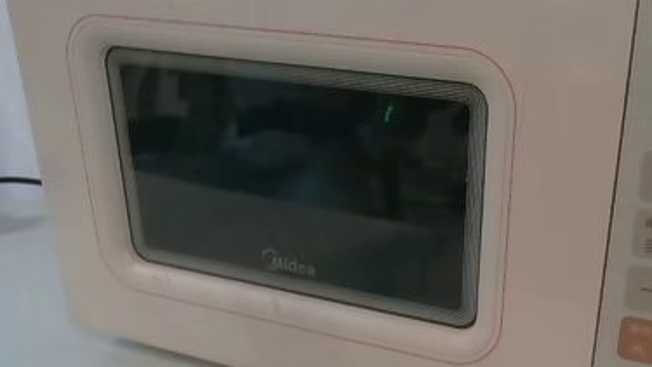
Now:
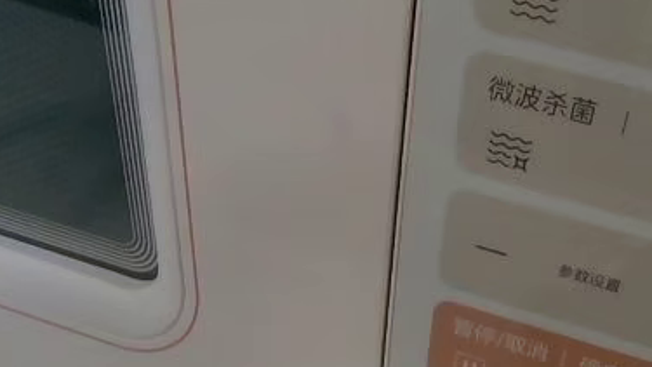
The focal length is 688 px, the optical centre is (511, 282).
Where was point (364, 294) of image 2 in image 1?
[586, 318]
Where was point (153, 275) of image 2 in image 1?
[472, 324]
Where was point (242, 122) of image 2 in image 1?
[535, 245]
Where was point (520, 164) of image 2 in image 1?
out of view
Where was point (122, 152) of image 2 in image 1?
[469, 263]
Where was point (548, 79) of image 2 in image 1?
out of view
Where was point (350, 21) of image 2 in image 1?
[587, 201]
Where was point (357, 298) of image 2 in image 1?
[583, 320]
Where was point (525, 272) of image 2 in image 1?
out of view
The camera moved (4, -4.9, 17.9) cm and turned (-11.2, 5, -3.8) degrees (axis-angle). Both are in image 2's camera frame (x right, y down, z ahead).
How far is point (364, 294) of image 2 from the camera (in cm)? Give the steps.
Match in image 1: (586, 318)
Lens distortion: small
Without the rotation = (586, 318) rotated by (11.2, -5, 3.8) degrees = (528, 186)
Parallax in x = 528 − 364 = 164 px
Pixels from centre = 528 − 511 = 17 px
Depth = (focal length × move right − pixels from centre × move ahead) ÷ parallax = (688 × 4 − 17 × 17.9) ÷ 164 = (2752 − 304.3) ÷ 164 = 2447.7 ÷ 164 = 14.9 cm
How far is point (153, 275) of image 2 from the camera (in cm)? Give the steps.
Match in image 1: (472, 324)
Lens distortion: small
Without the rotation = (472, 324) rotated by (11.2, -5, 3.8) degrees = (412, 184)
Parallax in x = 412 − 153 = 259 px
Pixels from centre = 412 − 511 = -99 px
Depth = (focal length × move right − pixels from centre × move ahead) ÷ parallax = (688 × 4 − (-99) × 17.9) ÷ 259 = (2752 − (-1772.1)) ÷ 259 = 4524.1 ÷ 259 = 17.5 cm
